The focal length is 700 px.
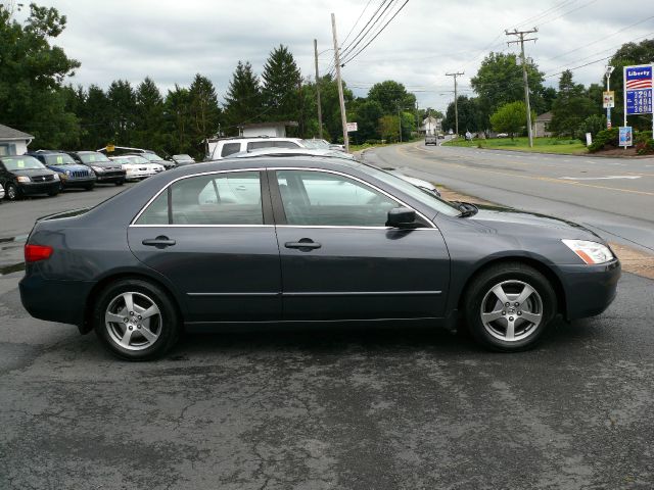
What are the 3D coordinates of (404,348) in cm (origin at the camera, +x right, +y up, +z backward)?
(60, -80, -542)

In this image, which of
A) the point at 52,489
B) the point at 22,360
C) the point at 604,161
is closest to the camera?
the point at 52,489

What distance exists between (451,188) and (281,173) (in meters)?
18.2

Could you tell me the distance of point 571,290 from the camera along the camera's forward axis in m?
5.07

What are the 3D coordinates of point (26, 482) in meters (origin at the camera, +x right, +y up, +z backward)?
(-1.48, -1.17, -3.43)

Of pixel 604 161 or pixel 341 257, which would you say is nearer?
pixel 341 257

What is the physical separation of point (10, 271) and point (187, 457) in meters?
7.28

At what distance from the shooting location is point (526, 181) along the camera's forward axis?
24625 mm

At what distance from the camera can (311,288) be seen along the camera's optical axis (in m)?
5.07

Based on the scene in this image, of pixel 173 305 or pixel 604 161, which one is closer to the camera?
pixel 173 305

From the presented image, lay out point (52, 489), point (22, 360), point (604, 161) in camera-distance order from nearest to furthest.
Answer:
point (52, 489)
point (22, 360)
point (604, 161)

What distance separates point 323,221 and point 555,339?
2060mm

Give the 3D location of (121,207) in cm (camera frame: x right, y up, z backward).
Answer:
(-157, 28, -533)

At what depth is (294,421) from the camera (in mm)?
4086

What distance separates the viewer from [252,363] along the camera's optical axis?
518cm

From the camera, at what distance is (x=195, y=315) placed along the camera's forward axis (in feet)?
17.1

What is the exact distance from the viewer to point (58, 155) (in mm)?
31547

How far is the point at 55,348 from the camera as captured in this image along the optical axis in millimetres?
5816

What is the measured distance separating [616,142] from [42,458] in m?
47.3

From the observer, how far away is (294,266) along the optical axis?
5.06 meters

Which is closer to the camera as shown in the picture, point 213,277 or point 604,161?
point 213,277

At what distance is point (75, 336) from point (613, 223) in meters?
9.84

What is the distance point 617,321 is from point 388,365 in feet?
7.32
